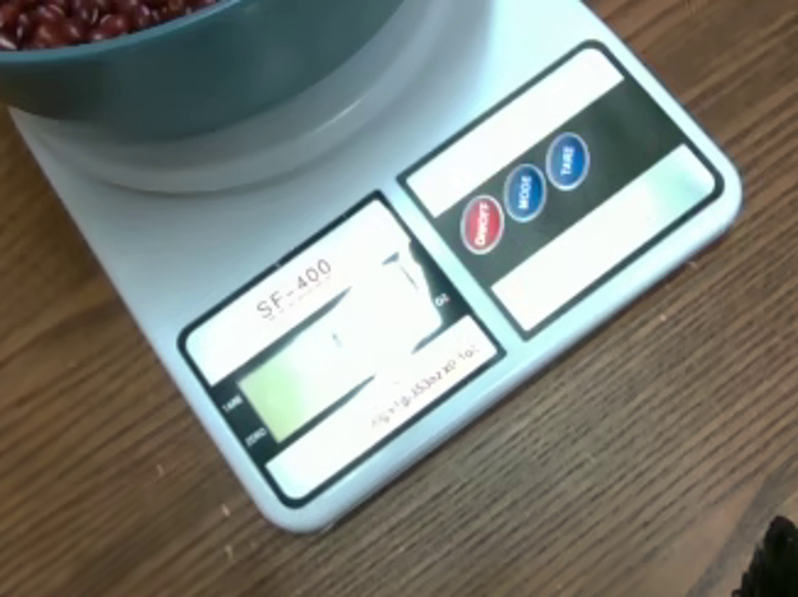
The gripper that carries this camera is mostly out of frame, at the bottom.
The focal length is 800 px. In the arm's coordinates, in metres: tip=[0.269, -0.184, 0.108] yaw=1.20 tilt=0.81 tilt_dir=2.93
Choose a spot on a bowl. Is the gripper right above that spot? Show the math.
Bowl: at (228, 55)
Spot straight below the gripper: (441, 583)
Error right in the picture: about -0.034 m
Error up in the picture: about 0.099 m
Picture right, in the arm's axes = (cos(yaw), sin(yaw)) = (cos(1.20), sin(1.20)) = (0.362, 0.932)
Picture up, in the arm's axes = (-sin(yaw), cos(yaw)) = (-0.932, 0.362)
Move = error right * picture right + error up * picture up = -0.034 * (0.362, 0.932) + 0.099 * (-0.932, 0.362) = (-0.105, 0.004) m
New position = tip + move = (0.269, -0.184) + (-0.105, 0.004) = (0.164, -0.180) m
Length of the move = sqrt((-0.105)^2 + 0.004^2) = 0.105 m
Lined up (within 0.02 m)? 0.105 >= 0.02, so no
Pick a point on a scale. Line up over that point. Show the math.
Scale: at (569, 226)
Spot straight below the gripper: (441, 583)
Error right in the picture: about 0.036 m
Error up in the picture: about 0.089 m
Picture right, in the arm's axes = (cos(yaw), sin(yaw)) = (cos(1.20), sin(1.20)) = (0.362, 0.932)
Picture up, in the arm's axes = (-sin(yaw), cos(yaw)) = (-0.932, 0.362)
Move = error right * picture right + error up * picture up = 0.036 * (0.362, 0.932) + 0.089 * (-0.932, 0.362) = (-0.070, 0.066) m
New position = tip + move = (0.269, -0.184) + (-0.070, 0.066) = (0.199, -0.118) m
Length of the move = sqrt((-0.070)^2 + 0.066^2) = 0.096 m
Lined up already (within 0.02 m)? 0.096 >= 0.02, so no
